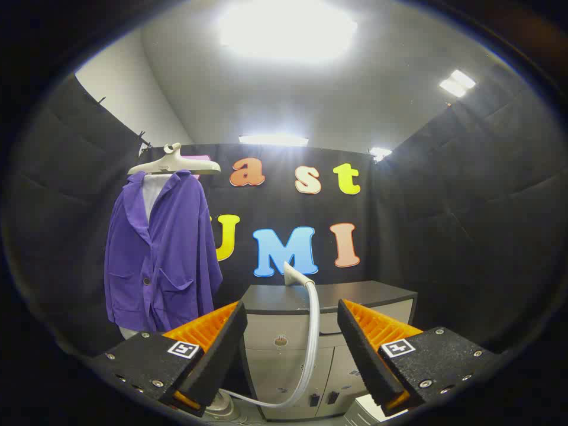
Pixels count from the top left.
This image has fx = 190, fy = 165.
Locate the counter with one point.
x=380, y=293
Along the viewing direction, how far away is point x=322, y=257? (in m)
1.05 metres.
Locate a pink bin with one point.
I don't see any pink bin in this image.
